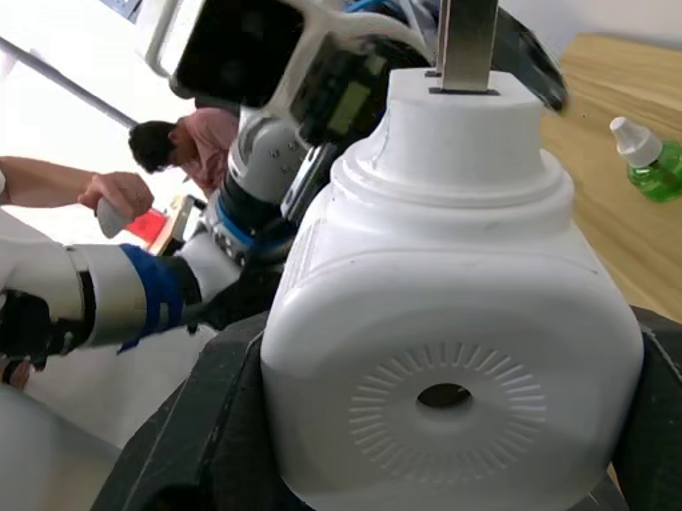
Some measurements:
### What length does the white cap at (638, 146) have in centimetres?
4.6 cm.

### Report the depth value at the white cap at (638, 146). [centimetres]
40.0 cm.

